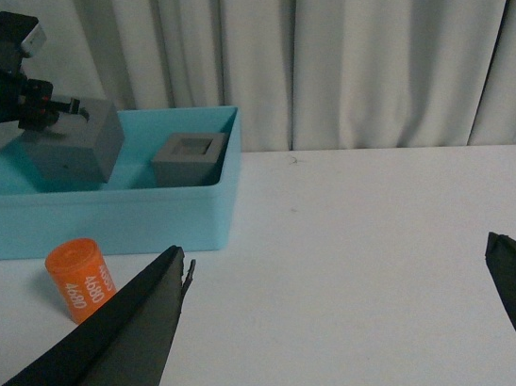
[request] what's the forward distance to the orange cylinder from the fingertips along the approach axis
[reply] around 17.6 cm
[request] Robot, how far up or down in your own frame do you need to shift to line up with the orange cylinder?
[reply] down by 18.7 cm
[request] teleop check: sideways distance from claw to the orange cylinder?
[reply] left by 20.7 cm
